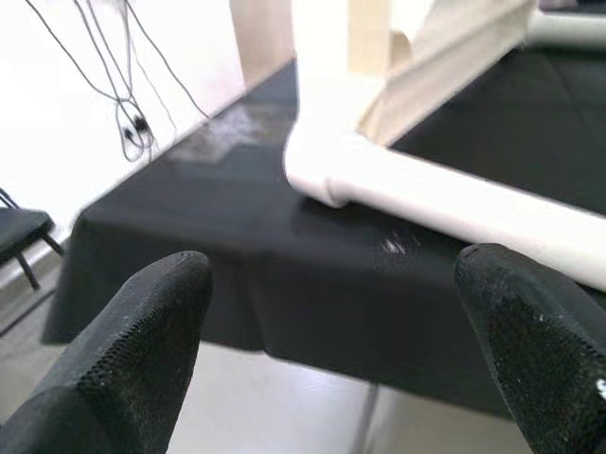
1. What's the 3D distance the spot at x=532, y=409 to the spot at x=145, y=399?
6.9 cm
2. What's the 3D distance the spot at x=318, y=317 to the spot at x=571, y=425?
19.7 cm
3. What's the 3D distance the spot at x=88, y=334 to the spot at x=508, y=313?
7.8 cm
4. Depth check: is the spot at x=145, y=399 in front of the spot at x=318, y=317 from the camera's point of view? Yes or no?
yes
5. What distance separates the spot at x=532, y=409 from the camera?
7.0 cm
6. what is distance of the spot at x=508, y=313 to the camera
7.6 cm
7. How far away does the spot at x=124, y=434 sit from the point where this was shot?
6.1 cm
